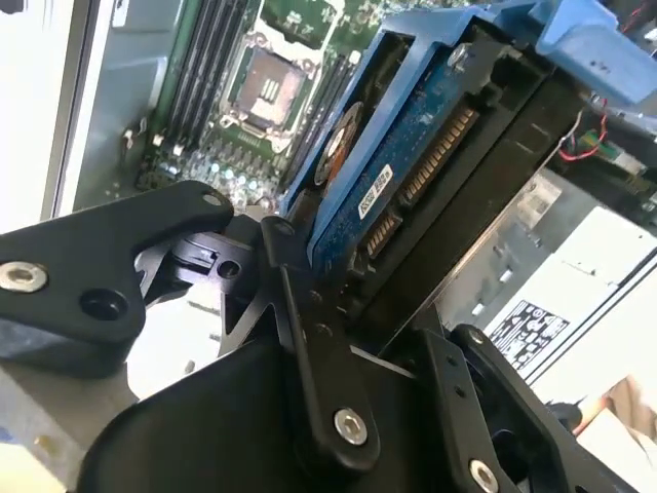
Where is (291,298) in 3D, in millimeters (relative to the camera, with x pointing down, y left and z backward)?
(10, 8, -84)

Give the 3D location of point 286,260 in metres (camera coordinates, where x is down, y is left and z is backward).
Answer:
(0.002, 0.010, -0.098)

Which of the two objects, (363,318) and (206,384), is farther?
(363,318)

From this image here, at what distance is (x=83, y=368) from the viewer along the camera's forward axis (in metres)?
0.06

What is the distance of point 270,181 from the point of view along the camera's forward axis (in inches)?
16.62

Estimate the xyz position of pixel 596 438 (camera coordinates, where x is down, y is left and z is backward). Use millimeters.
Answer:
(383, -546, -819)

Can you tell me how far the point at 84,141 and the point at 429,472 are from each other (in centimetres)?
28.4

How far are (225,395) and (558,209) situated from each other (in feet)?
1.04

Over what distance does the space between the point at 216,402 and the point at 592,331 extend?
35.5cm

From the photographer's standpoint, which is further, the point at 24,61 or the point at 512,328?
the point at 24,61

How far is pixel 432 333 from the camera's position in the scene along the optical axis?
0.10m

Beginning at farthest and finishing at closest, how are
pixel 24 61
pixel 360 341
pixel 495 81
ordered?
1. pixel 24 61
2. pixel 360 341
3. pixel 495 81

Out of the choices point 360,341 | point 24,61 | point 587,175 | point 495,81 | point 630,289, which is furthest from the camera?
point 24,61

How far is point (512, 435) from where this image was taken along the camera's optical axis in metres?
0.09

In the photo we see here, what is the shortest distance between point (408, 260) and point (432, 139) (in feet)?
0.09

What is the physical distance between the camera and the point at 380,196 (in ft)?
0.33

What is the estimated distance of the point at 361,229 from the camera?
0.10 m

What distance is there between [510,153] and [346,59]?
32.2 cm

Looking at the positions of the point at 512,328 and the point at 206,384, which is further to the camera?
the point at 512,328

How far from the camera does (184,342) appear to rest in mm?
559

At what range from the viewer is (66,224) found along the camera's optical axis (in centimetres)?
7.5

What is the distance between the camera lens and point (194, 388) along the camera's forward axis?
6.5cm
